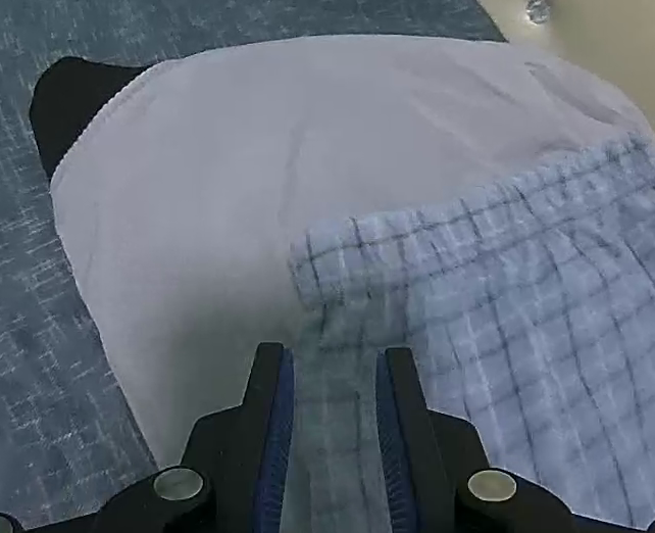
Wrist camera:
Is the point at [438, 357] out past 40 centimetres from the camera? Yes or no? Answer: no
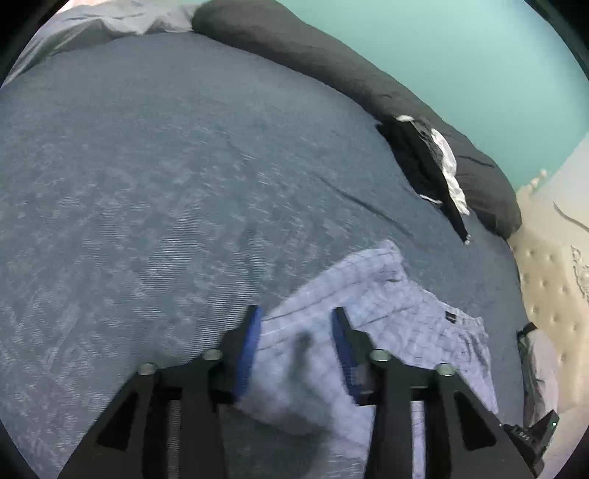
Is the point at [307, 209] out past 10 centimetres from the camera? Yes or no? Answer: yes
